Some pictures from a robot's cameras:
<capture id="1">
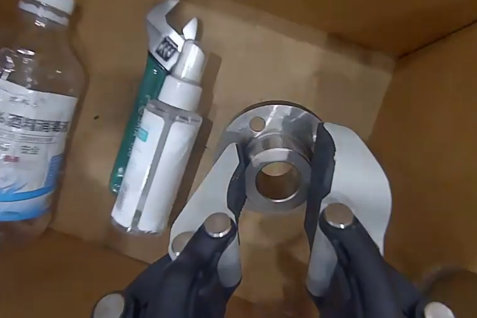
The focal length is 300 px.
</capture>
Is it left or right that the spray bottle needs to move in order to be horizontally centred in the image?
right
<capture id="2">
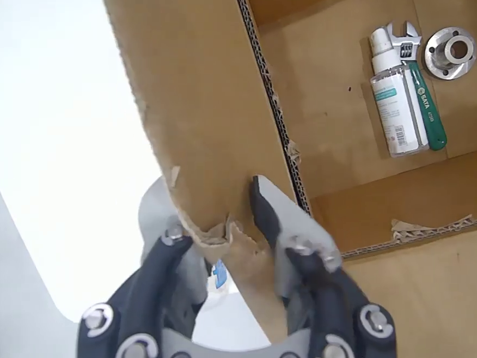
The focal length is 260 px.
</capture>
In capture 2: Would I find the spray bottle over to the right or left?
right
